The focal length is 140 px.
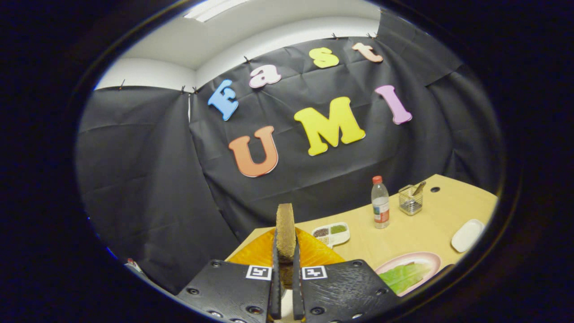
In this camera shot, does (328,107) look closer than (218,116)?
Yes

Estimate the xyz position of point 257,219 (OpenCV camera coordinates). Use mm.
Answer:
(-226, 429, 888)

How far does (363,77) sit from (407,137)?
0.54 metres

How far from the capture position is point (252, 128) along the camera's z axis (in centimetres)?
87.1

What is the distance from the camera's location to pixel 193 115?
0.86 meters

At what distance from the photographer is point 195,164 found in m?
0.82

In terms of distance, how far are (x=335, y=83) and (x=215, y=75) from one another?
1.10 m

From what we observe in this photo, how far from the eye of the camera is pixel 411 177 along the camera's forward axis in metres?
0.70

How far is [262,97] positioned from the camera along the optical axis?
849 mm

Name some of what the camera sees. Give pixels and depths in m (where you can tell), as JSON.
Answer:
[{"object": "wooden table", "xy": [421, 229]}, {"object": "wire basket", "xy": [410, 200]}, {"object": "white oval dish", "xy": [467, 235]}, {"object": "green leaf", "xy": [403, 275]}, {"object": "red cap", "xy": [377, 179], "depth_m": 0.420}, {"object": "pink plate", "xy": [428, 257]}]

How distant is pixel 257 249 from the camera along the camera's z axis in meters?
0.09

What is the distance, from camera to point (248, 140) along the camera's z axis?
870mm

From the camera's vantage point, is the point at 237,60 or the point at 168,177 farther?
the point at 237,60

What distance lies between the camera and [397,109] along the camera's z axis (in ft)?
2.22

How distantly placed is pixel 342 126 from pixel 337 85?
32.8 cm

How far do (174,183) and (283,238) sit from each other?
2.835ft

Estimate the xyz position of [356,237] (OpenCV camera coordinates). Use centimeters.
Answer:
(24.5, 31.5, 43.1)

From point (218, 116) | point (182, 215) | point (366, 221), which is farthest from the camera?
point (218, 116)
